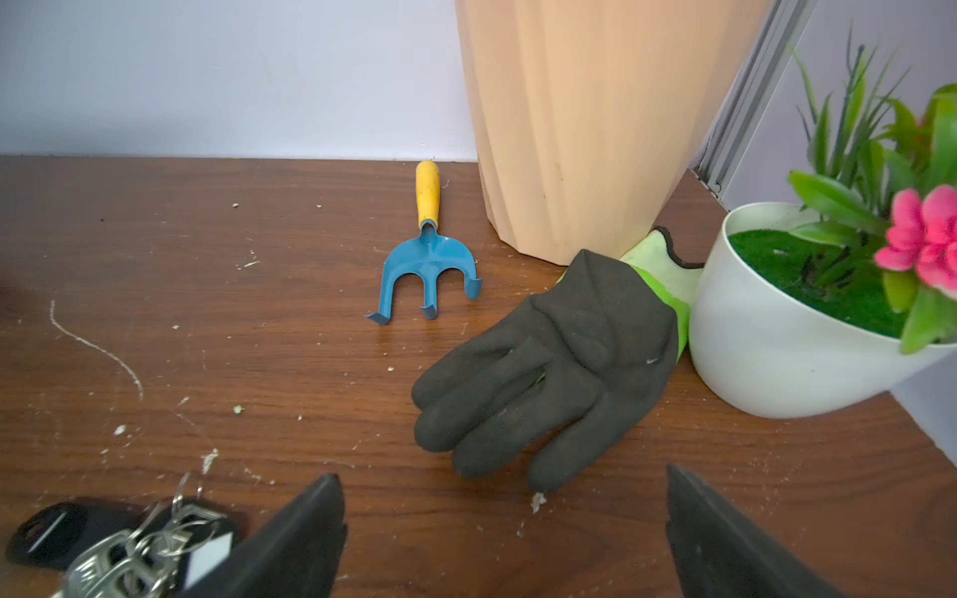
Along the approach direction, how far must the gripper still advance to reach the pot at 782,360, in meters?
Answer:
Roughly 0.070 m ahead of the tips.
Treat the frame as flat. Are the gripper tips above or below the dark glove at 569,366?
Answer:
The gripper tips appear below the dark glove at 569,366 in the frame.
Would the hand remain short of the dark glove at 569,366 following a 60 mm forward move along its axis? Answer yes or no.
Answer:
yes
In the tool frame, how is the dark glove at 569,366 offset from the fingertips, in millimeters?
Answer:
You'd move 49 mm to the right, 33 mm down and 97 mm forward.
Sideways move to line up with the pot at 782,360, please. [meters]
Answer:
Approximately 0.142 m to the right.
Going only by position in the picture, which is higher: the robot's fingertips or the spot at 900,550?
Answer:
In the picture, the robot's fingertips appear higher than the spot at 900,550.
